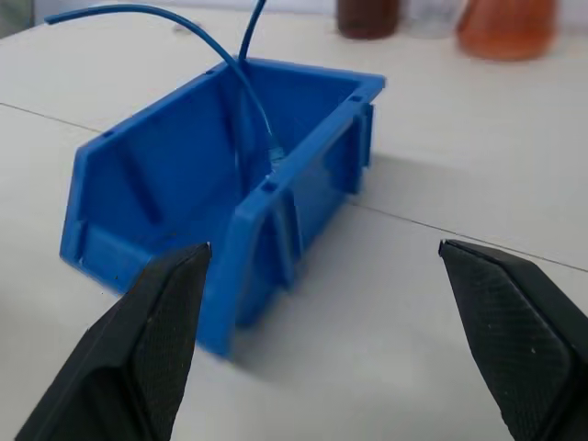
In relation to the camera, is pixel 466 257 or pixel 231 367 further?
pixel 231 367

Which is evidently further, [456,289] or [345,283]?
[345,283]

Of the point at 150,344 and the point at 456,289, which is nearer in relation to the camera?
the point at 150,344

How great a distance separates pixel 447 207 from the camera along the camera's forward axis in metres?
0.26

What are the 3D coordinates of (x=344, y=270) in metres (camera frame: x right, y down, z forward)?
(0.035, 0.032, 0.230)

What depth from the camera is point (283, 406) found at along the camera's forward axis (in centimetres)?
17.7

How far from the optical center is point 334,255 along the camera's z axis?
239 mm

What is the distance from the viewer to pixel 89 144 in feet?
0.66

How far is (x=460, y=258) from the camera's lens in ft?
0.30

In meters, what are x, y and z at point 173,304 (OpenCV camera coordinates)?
(-0.024, 0.017, 0.073)

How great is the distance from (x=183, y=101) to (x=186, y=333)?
0.20 m

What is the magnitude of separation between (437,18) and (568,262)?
38.1 centimetres

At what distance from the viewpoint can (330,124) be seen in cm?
20.2

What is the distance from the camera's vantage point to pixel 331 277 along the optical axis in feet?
0.75

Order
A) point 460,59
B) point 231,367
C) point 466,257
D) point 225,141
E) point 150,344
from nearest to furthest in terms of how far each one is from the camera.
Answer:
1. point 150,344
2. point 466,257
3. point 231,367
4. point 225,141
5. point 460,59

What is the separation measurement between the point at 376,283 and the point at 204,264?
0.488ft

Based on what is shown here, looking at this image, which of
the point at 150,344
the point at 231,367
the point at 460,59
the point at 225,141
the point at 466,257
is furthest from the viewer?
the point at 460,59

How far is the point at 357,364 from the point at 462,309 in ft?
0.36

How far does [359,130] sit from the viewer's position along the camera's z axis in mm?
223

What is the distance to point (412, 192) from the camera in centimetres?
27.3

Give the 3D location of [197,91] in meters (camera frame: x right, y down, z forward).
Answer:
(-0.063, -0.089, 0.248)

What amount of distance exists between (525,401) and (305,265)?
17.3 cm

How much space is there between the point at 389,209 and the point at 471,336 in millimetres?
182
